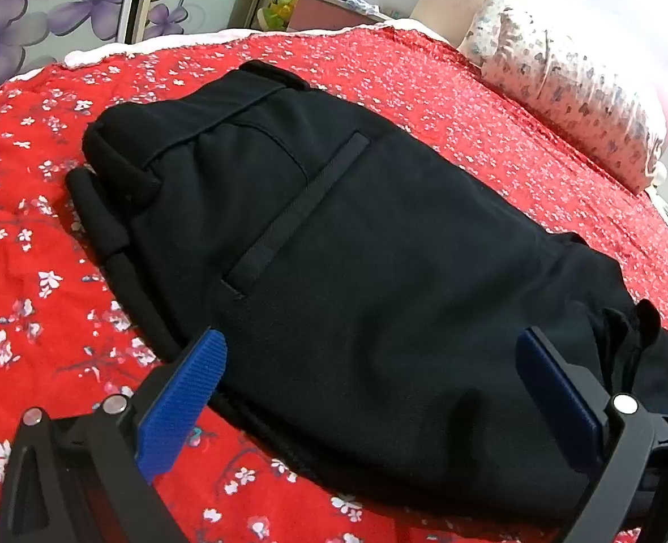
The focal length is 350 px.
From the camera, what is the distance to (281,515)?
3.34 inches

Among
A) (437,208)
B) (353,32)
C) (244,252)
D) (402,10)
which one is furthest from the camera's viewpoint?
(402,10)

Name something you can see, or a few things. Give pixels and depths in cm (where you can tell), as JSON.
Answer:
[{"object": "flowered pillow", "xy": [572, 103], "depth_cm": 76.5}, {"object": "red flowered bedspread", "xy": [6, 273]}]

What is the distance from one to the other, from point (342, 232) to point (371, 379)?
0.070 m

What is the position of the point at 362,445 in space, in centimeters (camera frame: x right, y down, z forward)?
(0.8, 5.7, 10.3)

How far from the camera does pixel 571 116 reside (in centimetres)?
79.0

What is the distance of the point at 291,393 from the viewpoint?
0.365 ft

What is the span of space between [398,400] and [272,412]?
4.4cm

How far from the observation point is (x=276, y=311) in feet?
0.420

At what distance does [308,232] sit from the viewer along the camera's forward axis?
0.503ft

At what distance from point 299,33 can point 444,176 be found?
46.1cm

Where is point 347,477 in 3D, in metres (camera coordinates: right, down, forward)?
(0.002, 0.068, 0.100)

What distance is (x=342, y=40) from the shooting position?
575mm

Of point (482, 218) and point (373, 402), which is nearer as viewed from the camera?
point (373, 402)

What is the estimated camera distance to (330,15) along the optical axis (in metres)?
1.231

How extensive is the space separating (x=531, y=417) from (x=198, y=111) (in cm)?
22.2

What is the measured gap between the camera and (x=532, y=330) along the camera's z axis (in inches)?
3.82
